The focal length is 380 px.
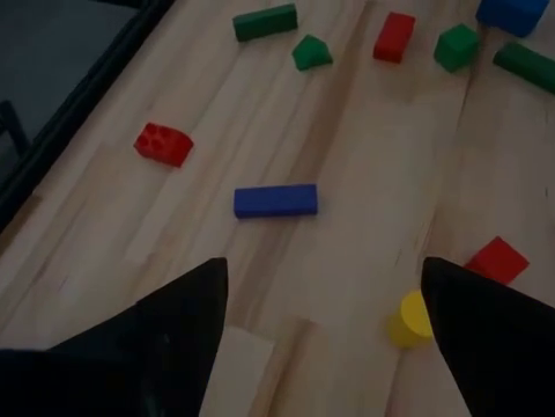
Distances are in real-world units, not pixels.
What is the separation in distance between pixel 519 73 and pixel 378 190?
0.675 feet

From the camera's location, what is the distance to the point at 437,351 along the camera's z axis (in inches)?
10.88

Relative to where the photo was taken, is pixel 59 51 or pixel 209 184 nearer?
pixel 209 184

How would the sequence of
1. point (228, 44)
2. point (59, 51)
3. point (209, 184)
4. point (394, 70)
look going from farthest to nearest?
point (59, 51)
point (228, 44)
point (394, 70)
point (209, 184)

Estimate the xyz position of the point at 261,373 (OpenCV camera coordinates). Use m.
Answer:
(-0.012, 0.127, 0.287)

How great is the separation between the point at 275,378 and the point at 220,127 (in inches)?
9.92

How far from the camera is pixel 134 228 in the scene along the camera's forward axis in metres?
0.360

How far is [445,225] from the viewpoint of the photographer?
0.320 m

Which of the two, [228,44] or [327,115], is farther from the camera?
[228,44]

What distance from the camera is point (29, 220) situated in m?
0.380

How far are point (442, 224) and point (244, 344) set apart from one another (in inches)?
7.73

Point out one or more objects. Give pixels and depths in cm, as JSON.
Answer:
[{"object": "red block", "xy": [496, 260], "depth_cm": 27.1}, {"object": "blue bar", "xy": [275, 199], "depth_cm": 33.5}, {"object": "yellow block", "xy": [409, 319], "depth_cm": 23.5}]

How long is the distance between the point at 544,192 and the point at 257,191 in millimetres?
257

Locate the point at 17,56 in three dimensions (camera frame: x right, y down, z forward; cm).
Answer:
(-126.8, -74.4, 187.8)

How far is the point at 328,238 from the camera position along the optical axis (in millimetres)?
330

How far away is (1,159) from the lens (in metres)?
1.604

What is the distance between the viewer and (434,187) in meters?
0.338

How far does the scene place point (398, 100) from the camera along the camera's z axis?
15.27 inches
